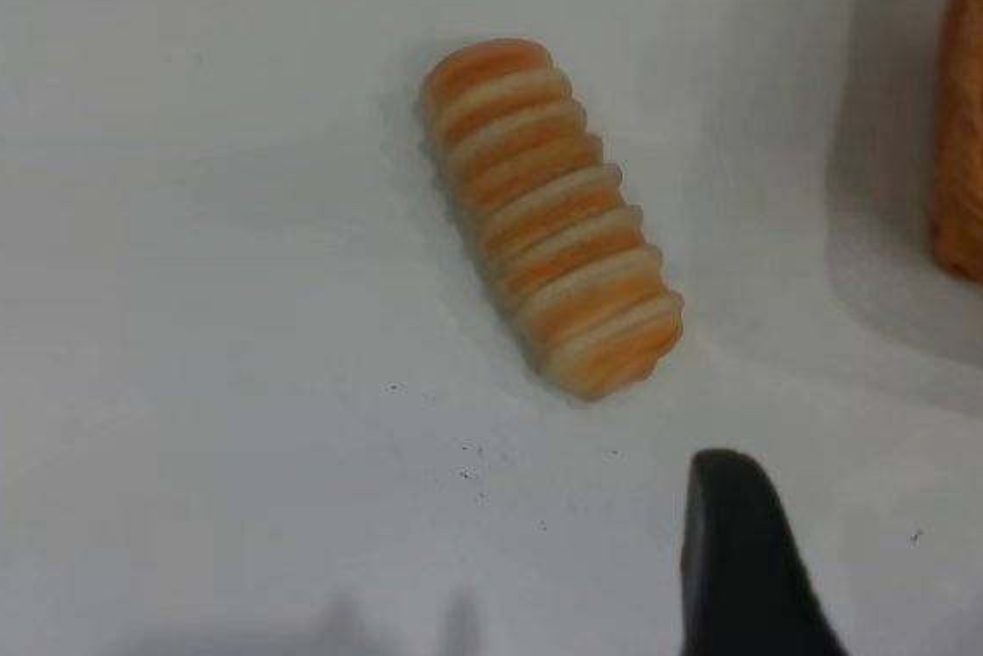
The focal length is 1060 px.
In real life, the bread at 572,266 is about 127 mm long.
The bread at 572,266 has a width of 53 mm.
